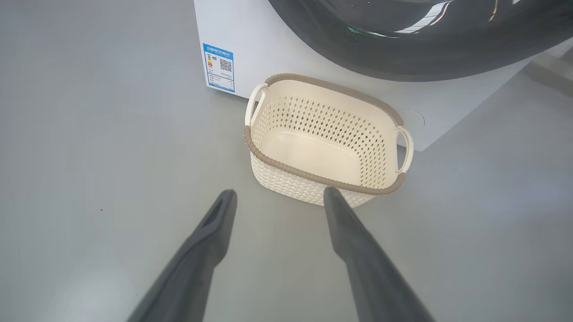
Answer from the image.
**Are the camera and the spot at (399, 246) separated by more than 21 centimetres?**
yep

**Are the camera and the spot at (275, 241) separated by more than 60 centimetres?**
nope

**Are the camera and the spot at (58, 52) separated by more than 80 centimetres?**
nope

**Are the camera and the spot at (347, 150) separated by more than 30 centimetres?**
yep

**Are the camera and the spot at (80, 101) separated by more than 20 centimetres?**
yep

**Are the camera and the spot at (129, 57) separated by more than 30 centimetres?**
yep

